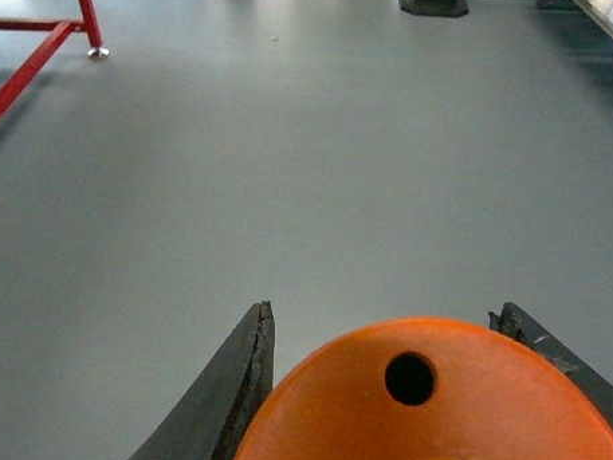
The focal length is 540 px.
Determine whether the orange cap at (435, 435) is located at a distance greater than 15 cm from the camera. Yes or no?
No.
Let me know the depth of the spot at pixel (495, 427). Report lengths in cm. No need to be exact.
Looking through the camera, the spot at pixel (495, 427) is about 6 cm away.
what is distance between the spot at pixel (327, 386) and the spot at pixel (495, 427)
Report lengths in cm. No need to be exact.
distance from the spot at pixel (327, 386) to the spot at pixel (495, 427) is roughly 2 cm
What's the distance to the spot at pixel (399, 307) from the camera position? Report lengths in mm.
The spot at pixel (399, 307) appears at a camera distance of 1302 mm.
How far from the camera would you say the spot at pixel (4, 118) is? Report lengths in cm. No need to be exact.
Looking through the camera, the spot at pixel (4, 118) is about 187 cm away.
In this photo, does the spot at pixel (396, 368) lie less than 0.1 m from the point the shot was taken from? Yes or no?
Yes.
